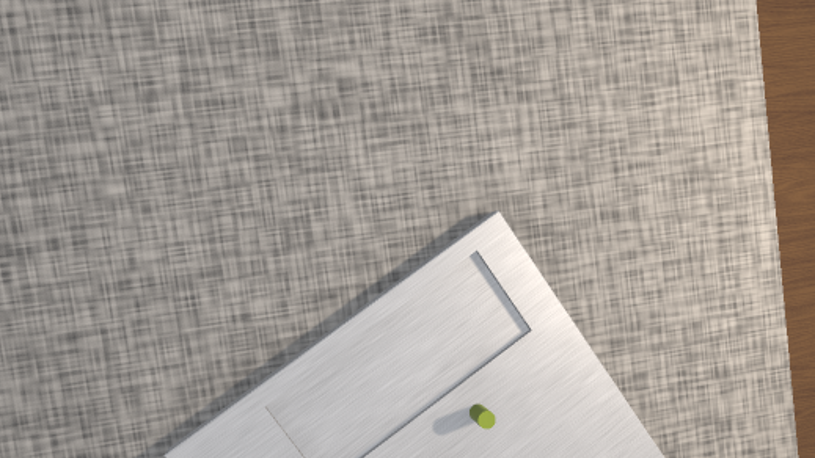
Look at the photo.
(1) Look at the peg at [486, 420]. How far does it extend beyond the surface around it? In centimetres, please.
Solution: 1.3
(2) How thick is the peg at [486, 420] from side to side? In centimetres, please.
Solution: 0.8
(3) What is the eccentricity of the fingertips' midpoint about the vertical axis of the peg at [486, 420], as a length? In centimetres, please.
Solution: 7.5
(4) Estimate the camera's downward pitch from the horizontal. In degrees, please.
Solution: 77
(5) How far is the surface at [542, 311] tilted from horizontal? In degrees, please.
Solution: 0
